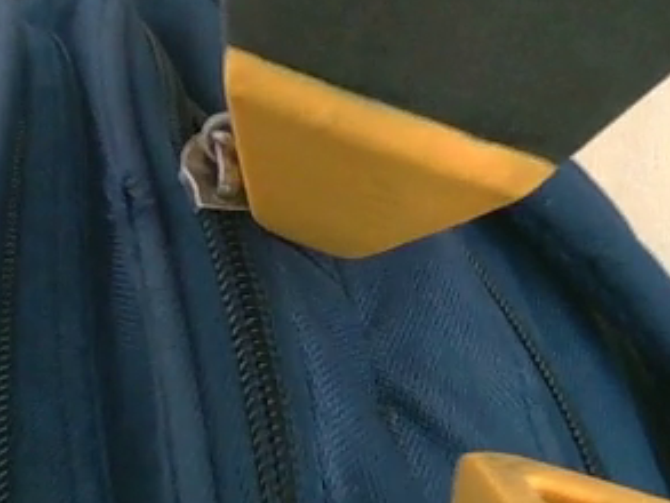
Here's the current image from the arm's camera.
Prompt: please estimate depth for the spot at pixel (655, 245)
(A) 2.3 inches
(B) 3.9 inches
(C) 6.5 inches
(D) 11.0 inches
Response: (D)

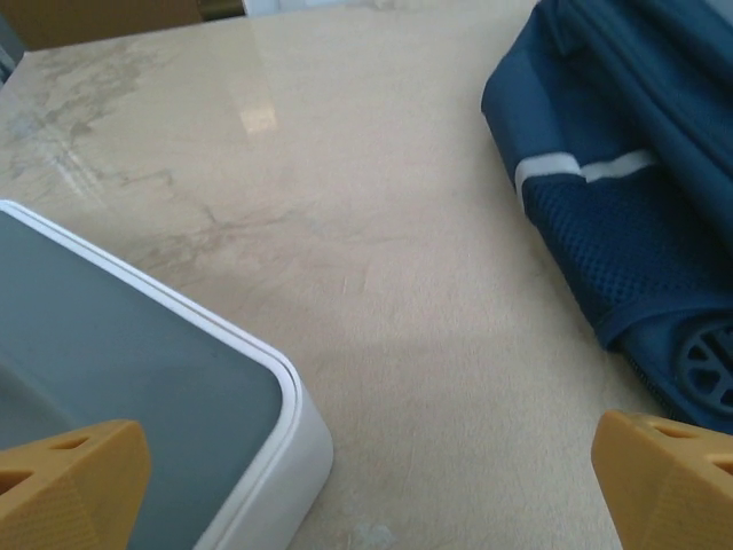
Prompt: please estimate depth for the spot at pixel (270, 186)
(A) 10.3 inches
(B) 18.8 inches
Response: (A)

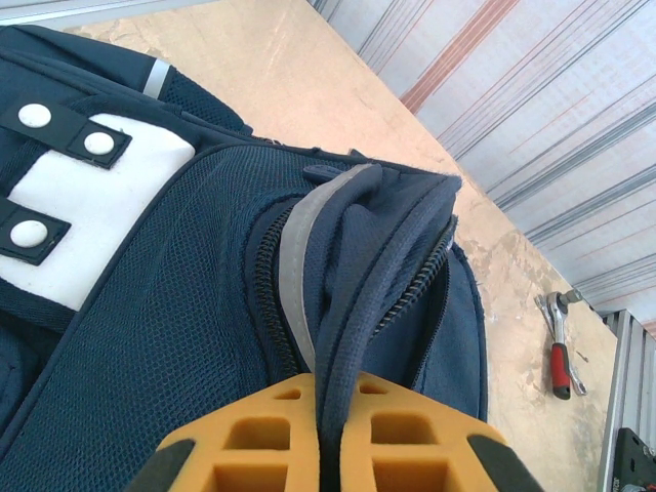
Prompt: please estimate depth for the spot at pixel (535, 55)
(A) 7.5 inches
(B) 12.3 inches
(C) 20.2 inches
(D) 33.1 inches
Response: (C)

